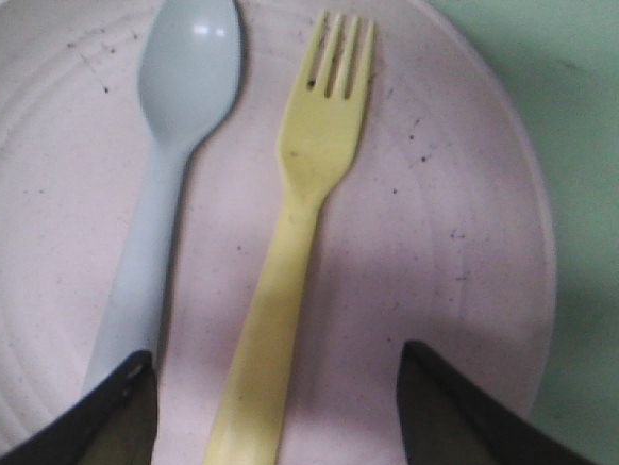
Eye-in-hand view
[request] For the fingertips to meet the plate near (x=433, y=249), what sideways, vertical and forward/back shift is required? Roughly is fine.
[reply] right: 5cm, up: 1cm, forward: 6cm
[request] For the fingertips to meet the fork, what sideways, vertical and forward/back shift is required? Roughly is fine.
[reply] right: 1cm, up: 5cm, forward: 8cm
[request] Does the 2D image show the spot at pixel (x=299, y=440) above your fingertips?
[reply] no
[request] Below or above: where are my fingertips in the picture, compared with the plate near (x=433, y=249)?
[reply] below
